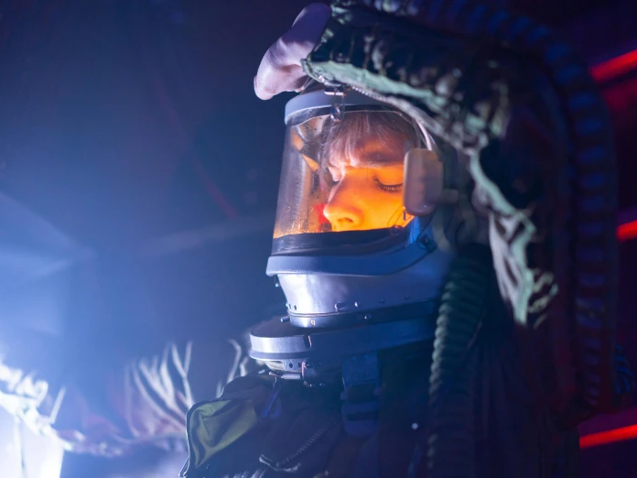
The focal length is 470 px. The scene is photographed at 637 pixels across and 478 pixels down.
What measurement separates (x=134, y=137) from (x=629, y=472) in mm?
1862

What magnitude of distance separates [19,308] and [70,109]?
0.75m

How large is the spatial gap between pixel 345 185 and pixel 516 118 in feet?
1.47

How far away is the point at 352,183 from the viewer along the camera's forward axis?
3.10 ft

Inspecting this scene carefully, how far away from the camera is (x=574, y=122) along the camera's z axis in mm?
525

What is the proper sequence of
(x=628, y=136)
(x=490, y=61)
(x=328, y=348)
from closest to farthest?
(x=490, y=61) < (x=328, y=348) < (x=628, y=136)

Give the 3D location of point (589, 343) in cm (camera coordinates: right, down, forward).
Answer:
(33, 13, 58)

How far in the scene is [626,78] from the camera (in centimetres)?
109

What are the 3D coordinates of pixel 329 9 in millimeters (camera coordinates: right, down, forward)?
(20, -396, 815)

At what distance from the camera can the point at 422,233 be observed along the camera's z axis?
2.73 feet

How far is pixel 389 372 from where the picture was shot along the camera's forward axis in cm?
83

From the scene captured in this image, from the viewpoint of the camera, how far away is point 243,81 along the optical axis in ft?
5.38

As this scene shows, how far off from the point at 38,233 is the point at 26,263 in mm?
118

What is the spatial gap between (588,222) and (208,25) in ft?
4.77

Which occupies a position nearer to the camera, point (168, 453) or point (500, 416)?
point (500, 416)

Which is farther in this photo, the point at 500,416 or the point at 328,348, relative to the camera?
the point at 328,348

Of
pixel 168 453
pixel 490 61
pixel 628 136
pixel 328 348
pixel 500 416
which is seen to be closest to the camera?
pixel 490 61

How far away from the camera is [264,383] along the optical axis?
116cm

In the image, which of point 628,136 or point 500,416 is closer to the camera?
point 500,416

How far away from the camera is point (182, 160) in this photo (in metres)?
1.80

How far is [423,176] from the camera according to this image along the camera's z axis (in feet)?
2.34

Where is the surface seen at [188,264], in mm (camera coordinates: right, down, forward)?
(-508, 98, 1826)

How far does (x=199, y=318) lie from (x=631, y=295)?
1329 mm
